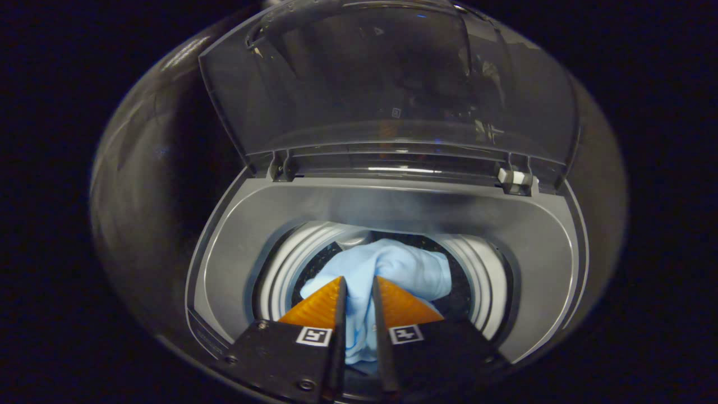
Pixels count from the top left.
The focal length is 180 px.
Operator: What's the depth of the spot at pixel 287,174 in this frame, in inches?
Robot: 6.7
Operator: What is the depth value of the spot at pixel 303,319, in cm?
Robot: 7.6
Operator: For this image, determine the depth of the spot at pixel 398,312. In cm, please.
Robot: 8.4
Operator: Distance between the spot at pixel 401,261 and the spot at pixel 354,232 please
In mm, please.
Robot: 75
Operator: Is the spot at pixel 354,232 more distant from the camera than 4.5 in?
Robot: yes
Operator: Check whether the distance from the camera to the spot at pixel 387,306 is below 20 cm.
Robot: yes
